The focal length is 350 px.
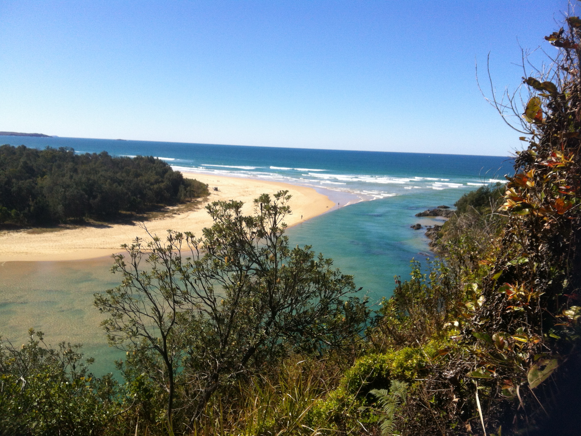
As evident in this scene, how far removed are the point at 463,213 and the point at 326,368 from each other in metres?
15.3

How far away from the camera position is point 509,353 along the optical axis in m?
2.20

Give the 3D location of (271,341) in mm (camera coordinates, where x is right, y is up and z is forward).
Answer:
(-269, -1759, 5008)

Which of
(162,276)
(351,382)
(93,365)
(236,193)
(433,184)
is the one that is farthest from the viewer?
(433,184)

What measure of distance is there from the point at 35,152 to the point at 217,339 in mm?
38212

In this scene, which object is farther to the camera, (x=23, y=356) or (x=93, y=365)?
(x=93, y=365)

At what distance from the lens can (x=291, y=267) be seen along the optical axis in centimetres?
525

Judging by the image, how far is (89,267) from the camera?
1613 cm

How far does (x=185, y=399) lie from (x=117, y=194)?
24.4 meters

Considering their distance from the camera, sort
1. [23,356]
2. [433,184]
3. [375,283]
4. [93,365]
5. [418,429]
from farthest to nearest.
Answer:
[433,184]
[375,283]
[93,365]
[23,356]
[418,429]

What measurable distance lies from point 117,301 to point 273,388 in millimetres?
2426

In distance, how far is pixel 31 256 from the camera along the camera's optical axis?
1708 centimetres

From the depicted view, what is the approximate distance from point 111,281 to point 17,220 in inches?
451

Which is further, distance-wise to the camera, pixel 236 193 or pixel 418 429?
pixel 236 193

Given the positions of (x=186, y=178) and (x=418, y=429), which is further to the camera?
(x=186, y=178)

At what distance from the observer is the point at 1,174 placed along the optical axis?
22.6 meters

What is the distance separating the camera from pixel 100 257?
17644mm

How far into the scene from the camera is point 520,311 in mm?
2529

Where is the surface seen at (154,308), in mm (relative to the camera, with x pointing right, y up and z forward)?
(-1628, -1080, 4208)

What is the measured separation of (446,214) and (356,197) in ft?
37.2

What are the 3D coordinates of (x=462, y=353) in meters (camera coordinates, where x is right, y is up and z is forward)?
(1.24, -0.97, 2.53)

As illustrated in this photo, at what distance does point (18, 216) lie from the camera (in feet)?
69.4

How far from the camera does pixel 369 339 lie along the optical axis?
584 centimetres
